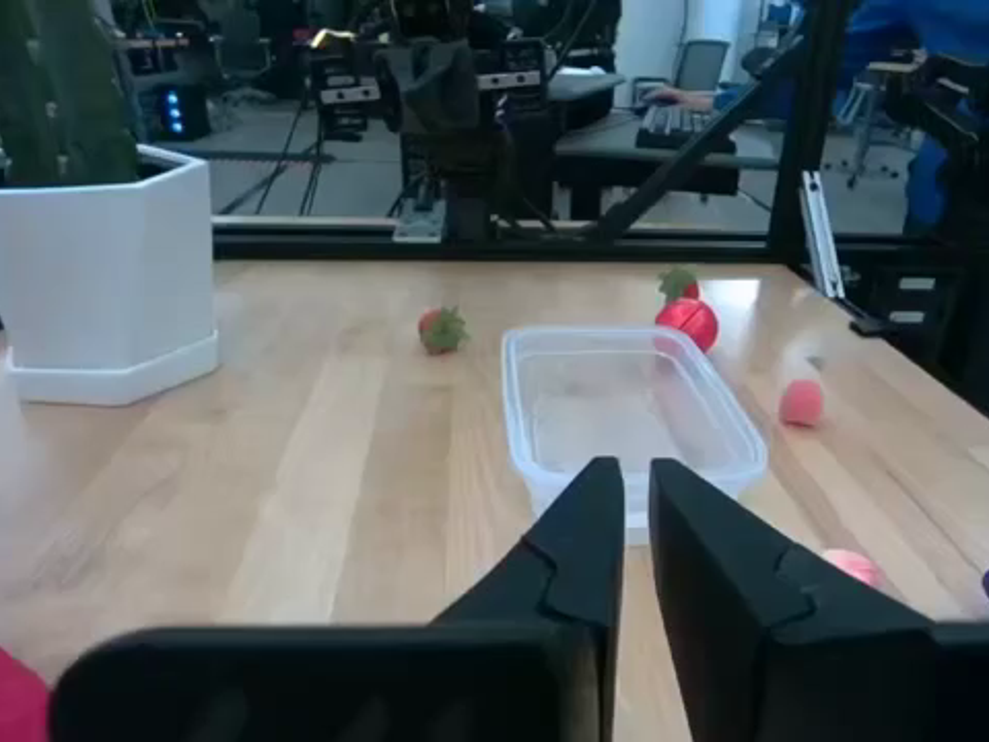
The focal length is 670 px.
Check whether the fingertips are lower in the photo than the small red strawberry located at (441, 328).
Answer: yes
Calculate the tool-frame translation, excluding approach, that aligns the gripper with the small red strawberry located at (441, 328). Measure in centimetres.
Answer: left by 11.3 cm, down by 8.0 cm
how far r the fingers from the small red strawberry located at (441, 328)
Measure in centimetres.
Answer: 40.6 cm
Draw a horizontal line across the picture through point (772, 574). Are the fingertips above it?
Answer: yes
